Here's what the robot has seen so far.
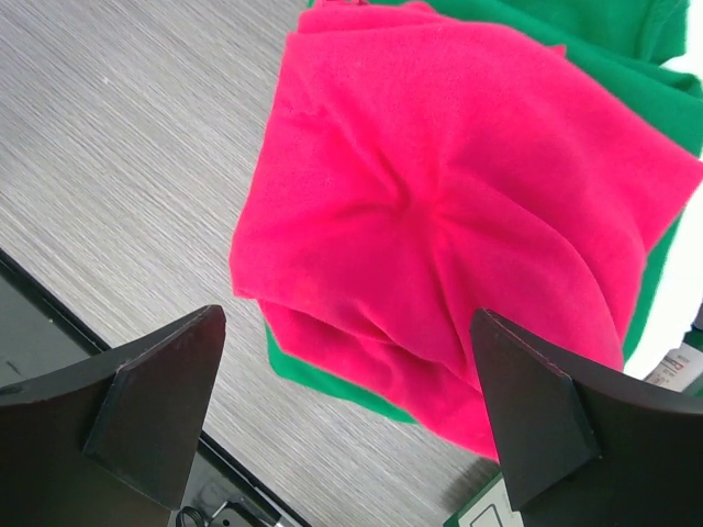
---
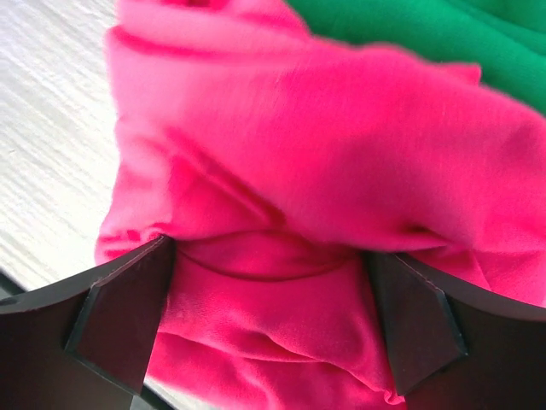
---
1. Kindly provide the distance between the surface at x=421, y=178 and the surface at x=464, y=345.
45 mm
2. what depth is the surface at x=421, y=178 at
96 mm
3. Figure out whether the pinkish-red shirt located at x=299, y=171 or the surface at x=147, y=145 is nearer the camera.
the pinkish-red shirt located at x=299, y=171
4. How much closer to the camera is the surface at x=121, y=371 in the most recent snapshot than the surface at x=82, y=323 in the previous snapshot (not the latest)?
266 mm
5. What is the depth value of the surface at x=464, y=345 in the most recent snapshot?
73 mm
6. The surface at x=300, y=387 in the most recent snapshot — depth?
128 mm
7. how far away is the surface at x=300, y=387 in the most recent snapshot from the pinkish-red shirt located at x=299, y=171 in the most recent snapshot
85 mm
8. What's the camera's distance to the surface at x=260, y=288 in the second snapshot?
121 mm
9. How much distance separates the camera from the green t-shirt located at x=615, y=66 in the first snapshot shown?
171 mm
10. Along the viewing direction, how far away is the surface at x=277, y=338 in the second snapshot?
116 mm
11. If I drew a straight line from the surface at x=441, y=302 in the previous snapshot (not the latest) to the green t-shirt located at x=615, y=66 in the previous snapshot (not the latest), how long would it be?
118 mm
